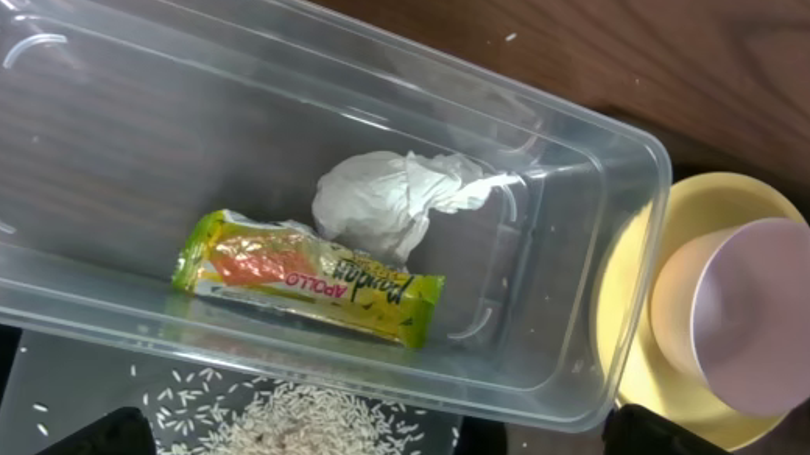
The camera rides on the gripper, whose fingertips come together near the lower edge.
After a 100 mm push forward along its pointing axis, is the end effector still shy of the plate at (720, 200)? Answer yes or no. yes
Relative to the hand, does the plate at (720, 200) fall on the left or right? right
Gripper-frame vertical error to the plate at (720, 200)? down 42 mm
